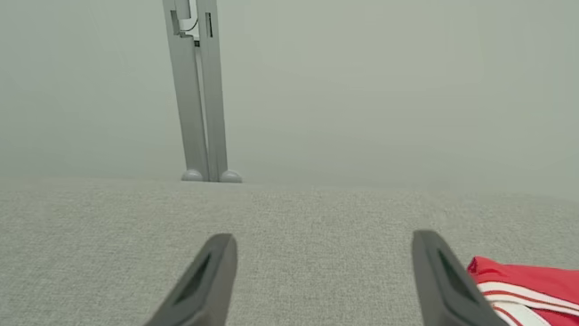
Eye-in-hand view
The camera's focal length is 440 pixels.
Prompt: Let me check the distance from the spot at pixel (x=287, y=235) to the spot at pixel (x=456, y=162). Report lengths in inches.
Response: A straight line from the spot at pixel (x=287, y=235) to the spot at pixel (x=456, y=162) would be 18.9 in long.

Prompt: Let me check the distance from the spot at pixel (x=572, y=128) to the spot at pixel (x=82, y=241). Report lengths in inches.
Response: A straight line from the spot at pixel (x=572, y=128) to the spot at pixel (x=82, y=241) would be 29.2 in long.

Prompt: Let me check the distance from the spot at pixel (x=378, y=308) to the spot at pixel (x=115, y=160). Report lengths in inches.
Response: A straight line from the spot at pixel (x=378, y=308) to the spot at pixel (x=115, y=160) would be 25.0 in long.

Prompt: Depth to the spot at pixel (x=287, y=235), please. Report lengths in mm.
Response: The spot at pixel (x=287, y=235) sits 380 mm from the camera.

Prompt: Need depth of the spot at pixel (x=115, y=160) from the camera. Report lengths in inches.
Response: Relative to the camera, the spot at pixel (x=115, y=160) sits at a depth of 31.6 in.

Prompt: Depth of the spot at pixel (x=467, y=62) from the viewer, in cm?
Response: The distance from the camera to the spot at pixel (x=467, y=62) is 68.7 cm.

